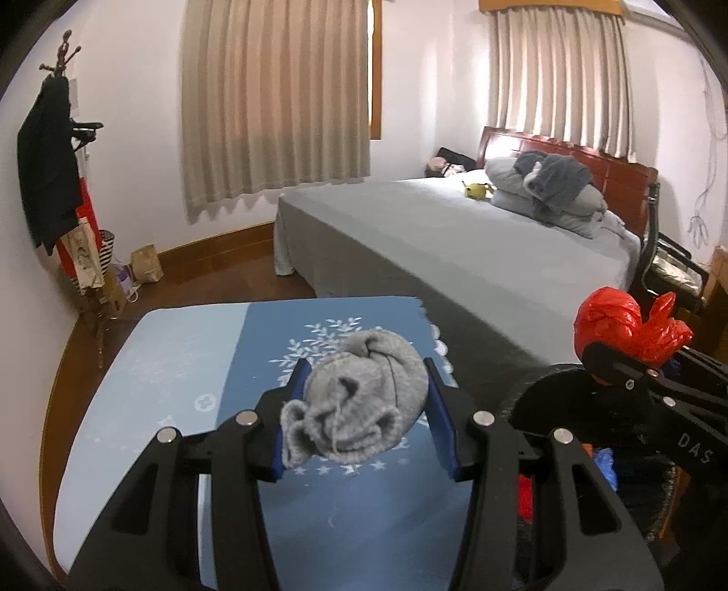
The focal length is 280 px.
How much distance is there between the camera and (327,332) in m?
0.454

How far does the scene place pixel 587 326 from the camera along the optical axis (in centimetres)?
12.0

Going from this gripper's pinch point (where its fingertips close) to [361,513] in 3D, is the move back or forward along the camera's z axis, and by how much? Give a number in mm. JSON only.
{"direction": "forward", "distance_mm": 85}

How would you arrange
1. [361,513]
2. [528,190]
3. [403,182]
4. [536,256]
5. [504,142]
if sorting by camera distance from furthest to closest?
1. [504,142]
2. [403,182]
3. [528,190]
4. [536,256]
5. [361,513]

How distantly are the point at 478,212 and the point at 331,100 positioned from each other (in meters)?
1.518

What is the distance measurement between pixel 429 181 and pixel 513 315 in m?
1.768

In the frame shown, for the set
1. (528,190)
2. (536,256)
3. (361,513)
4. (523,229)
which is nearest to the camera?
(361,513)

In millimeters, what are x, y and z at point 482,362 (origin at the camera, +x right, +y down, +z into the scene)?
(282, 155, 628)

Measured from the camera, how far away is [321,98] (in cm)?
177.1

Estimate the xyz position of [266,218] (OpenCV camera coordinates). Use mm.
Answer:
(-822, -654, 2122)

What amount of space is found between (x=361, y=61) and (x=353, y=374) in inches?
103.73

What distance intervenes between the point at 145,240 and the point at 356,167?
1.851 m

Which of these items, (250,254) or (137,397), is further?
(250,254)

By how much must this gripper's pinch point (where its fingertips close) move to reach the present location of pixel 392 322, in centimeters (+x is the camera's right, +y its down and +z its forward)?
(4.4, 0.5, 35.1)

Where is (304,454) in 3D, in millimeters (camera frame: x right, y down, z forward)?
(-19, 48, 75)

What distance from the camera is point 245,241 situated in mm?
2081

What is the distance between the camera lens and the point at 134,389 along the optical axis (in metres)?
0.313

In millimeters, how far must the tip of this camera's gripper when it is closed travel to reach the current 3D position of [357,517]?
197

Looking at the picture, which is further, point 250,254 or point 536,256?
point 250,254

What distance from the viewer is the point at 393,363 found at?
100 millimetres

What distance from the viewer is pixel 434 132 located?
2661 millimetres

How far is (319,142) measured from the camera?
6.440ft

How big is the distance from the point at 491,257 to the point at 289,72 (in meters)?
1.980

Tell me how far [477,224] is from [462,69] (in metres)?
2.574

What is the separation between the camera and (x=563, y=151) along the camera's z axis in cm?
173.6

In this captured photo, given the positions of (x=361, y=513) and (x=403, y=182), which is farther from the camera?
(x=403, y=182)

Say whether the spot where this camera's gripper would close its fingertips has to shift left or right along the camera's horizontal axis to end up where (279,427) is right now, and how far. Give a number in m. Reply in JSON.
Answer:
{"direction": "left", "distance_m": 0.026}
